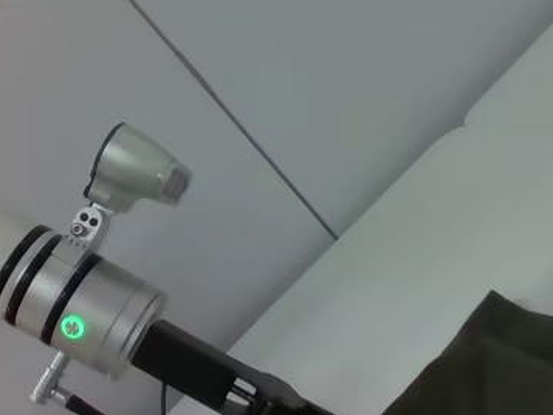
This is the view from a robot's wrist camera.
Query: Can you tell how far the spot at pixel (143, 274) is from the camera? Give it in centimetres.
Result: about 85.3 centimetres
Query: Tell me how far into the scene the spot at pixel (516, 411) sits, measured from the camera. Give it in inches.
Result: about 19.3 inches
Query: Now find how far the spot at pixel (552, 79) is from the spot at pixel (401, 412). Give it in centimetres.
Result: about 38.6 centimetres
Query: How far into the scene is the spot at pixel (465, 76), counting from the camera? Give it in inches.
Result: about 36.5 inches
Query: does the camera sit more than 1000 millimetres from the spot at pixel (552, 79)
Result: no
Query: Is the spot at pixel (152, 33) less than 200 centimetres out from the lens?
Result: yes
